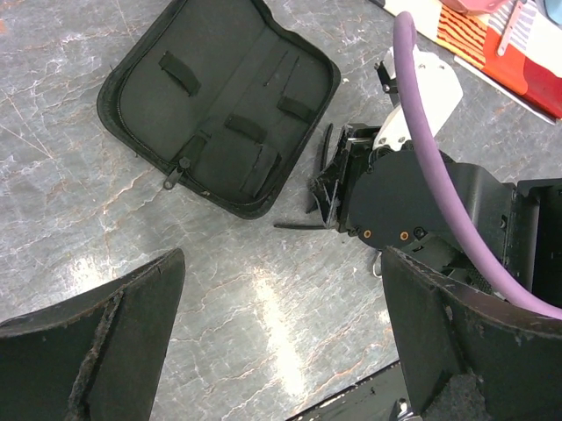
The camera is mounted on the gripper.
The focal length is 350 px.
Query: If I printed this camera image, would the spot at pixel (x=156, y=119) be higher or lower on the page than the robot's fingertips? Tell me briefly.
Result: The spot at pixel (x=156, y=119) is higher in the camera image.
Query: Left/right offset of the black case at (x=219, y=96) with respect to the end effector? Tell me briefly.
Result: Estimate: 68 mm left.
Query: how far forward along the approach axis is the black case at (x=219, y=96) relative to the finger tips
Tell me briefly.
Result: 244 mm ahead.
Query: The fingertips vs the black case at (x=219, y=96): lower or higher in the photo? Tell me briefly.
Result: In the photo, the fingertips appear lower than the black case at (x=219, y=96).
